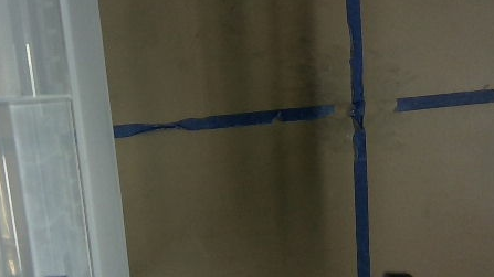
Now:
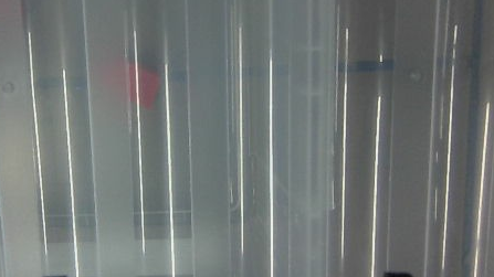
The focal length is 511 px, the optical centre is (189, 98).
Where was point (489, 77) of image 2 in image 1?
[377, 128]
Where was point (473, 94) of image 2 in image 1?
[359, 149]
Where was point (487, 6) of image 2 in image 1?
[368, 40]
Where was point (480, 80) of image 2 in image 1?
[366, 132]
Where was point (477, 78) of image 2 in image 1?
[363, 130]
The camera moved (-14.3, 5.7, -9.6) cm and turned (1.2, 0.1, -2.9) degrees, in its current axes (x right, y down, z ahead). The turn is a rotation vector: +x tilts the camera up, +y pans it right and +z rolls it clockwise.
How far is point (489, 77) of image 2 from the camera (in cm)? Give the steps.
Match in image 1: (377, 128)
Lens distortion: small
Corrected for the turn = (377, 128) rotated by (-1.2, -0.1, 2.9) degrees = (374, 148)
Shift in x = 374 − 489 = -115 px
Pixels from centre = 374 − 189 = 185 px
Depth = (focal length × move right − pixels from centre × move ahead) / shift = (511 × (-14.3) − 185 × (-9.6)) / (-115) = (-7307.3 − (-1776)) / (-115) = -5531.3 / (-115) = 48.1 cm
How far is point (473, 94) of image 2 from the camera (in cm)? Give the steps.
Match in image 1: (359, 149)
Lens distortion: small
Corrected for the turn = (359, 149) rotated by (-1.2, -0.1, 2.9) degrees = (355, 168)
Shift in x = 355 − 473 = -118 px
Pixels from centre = 355 − 189 = 166 px
Depth = (focal length × move right − pixels from centre × move ahead) / shift = (511 × (-14.3) − 166 × (-9.6)) / (-118) = (-7307.3 − (-1593.6)) / (-118) = -5713.7 / (-118) = 48.4 cm
